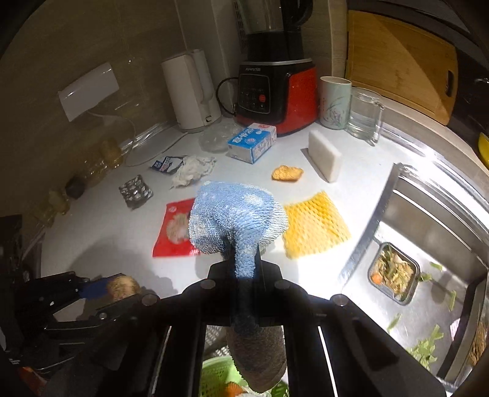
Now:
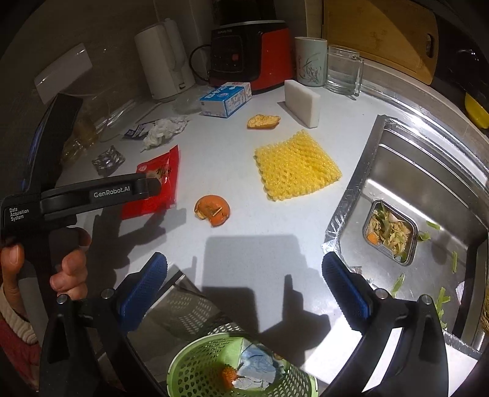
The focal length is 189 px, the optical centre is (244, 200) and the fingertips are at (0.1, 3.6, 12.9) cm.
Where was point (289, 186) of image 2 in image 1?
[305, 247]
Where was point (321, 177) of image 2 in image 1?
[334, 240]
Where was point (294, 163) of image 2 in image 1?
[312, 224]
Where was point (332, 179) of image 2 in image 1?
[342, 241]
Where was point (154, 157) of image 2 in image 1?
[183, 199]
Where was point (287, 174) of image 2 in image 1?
[305, 236]
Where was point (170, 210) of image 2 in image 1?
[200, 257]
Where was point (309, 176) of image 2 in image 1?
[323, 238]
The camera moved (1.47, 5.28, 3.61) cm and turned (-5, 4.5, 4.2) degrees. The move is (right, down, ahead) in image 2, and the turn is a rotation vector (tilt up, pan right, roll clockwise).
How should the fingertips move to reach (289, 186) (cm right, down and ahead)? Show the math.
Match in image 1: (305, 247)
Lens distortion: too large to triangulate
Depth ~ 21.4 cm
Right of the camera ~ 5.2 cm
Down from the camera ~ -1.7 cm
Offset = (right, down, depth) - fingertips = (5.2, -1.7, 21.4) - (0.1, 3.6, 12.9) = (5.1, -5.3, 8.5) cm
Would the fingertips close on that exact spot? no
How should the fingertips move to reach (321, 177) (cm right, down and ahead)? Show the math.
Match in image 1: (334, 240)
Lens distortion: too large to triangulate
Depth ~ 21.3 cm
Right of the camera ~ 9.4 cm
Down from the camera ~ -2.8 cm
Offset = (right, down, depth) - fingertips = (9.4, -2.8, 21.3) - (0.1, 3.6, 12.9) = (9.3, -6.4, 8.4) cm
Would the fingertips close on that exact spot? no
